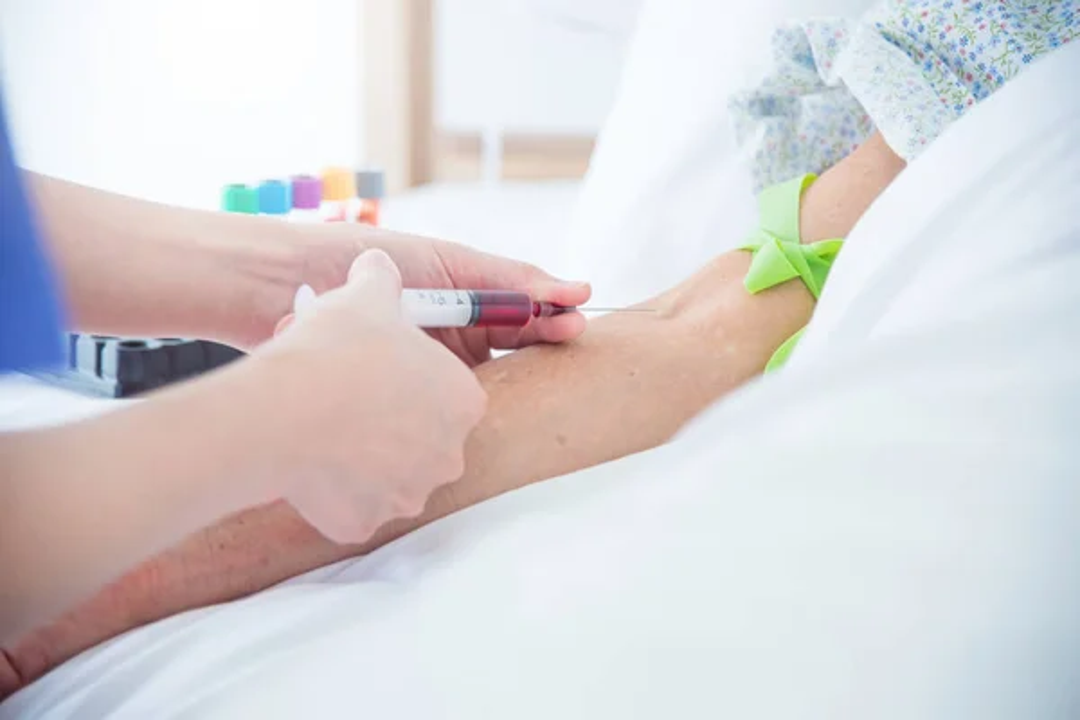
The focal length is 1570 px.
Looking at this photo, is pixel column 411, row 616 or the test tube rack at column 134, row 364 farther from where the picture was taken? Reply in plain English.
From the camera's viewpoint, the farther of pixel column 411, row 616 and the test tube rack at column 134, row 364 is the test tube rack at column 134, row 364.
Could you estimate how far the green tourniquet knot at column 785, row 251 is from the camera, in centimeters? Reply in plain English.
The green tourniquet knot at column 785, row 251 lies at roughly 67.4 centimeters from the camera.
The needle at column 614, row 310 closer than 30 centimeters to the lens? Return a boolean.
False
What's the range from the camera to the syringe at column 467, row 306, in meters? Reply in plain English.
From the viewpoint of this photo, the syringe at column 467, row 306 is 0.596 meters away.
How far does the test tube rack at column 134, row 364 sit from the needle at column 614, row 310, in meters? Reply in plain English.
A string stretched from the needle at column 614, row 310 to the test tube rack at column 134, row 364 would measure 0.222 meters.
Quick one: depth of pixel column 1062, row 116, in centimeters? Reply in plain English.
From the viewpoint of this photo, pixel column 1062, row 116 is 57.8 centimeters away.
